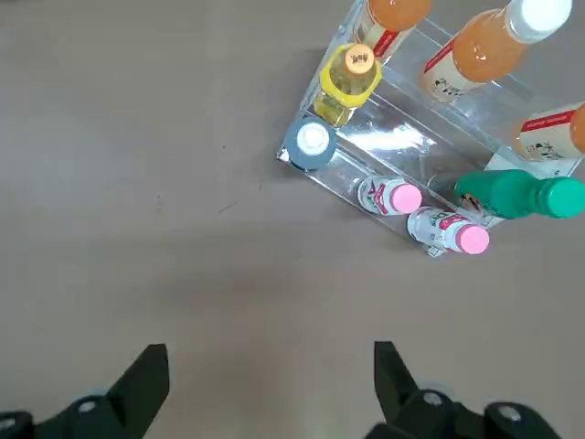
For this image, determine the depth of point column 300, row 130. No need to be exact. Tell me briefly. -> Maybe 437 mm.
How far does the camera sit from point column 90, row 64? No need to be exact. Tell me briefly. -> Looks like 635 mm.
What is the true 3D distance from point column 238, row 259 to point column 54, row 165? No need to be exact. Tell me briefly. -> About 385 mm, straight-line.
